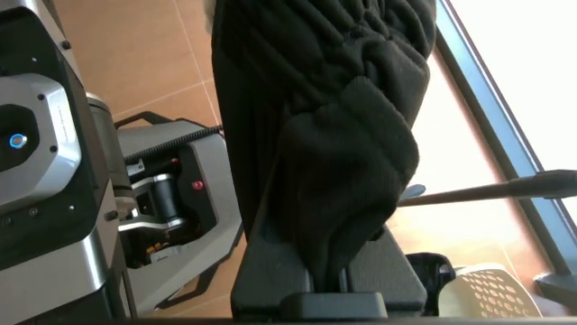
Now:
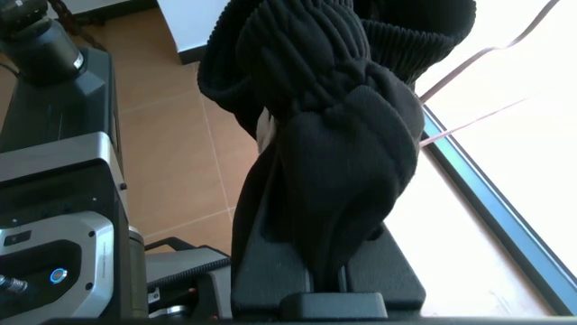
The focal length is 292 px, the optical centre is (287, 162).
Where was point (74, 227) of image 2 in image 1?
[18, 90]
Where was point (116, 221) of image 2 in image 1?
[67, 84]
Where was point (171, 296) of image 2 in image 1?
[155, 166]
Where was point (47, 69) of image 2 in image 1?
out of view
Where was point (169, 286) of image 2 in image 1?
[152, 157]
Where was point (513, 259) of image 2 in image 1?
[478, 125]
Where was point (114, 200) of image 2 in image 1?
[57, 61]
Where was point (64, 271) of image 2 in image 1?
[23, 136]
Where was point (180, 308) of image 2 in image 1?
[166, 176]
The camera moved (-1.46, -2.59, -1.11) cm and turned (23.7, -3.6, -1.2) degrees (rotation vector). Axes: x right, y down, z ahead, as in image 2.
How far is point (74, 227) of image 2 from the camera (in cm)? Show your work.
Match in image 1: (18, 90)
Lens distortion: small
Corrected for the turn = (18, 90) rotated by (-23.7, 3.6, 1.2) degrees = (54, 208)
Parallax in x = 54 - 74 = -20 px
Pixels from centre = 54 - 287 = -233 px
Depth = (focal length * move right - pixels from centre * move ahead) / parallax = (292 * (-1.46) - (-233) * (-1.11)) / (-20) = (-426.32 - 258.63) / (-20) = -684.95 / (-20) = 34.2 cm
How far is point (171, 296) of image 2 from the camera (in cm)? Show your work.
Match in image 1: (155, 166)
Lens distortion: small
Corrected for the turn = (155, 166) rotated by (-23.7, 3.6, 1.2) degrees = (164, 290)
Parallax in x = 164 - 171 = -7 px, too small to triangulate
Depth by eye: about 84.0 cm
